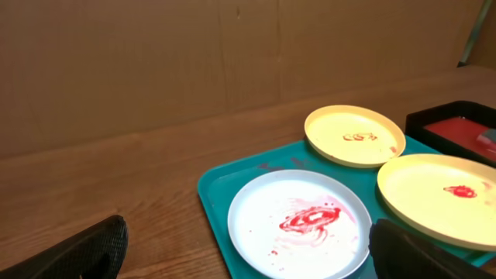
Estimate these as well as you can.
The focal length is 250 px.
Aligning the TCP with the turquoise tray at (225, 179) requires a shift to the left.
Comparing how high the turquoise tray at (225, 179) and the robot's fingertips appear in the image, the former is higher.
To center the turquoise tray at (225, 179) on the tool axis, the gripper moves 4.1 centimetres to the left and 18.0 centimetres down.
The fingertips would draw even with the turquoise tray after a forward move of 29.1 centimetres.
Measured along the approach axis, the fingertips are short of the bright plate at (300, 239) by 16.4 centimetres.
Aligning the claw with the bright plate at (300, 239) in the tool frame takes 6.7 centimetres to the right and 18.5 centimetres down.
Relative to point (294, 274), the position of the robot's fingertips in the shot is higher.
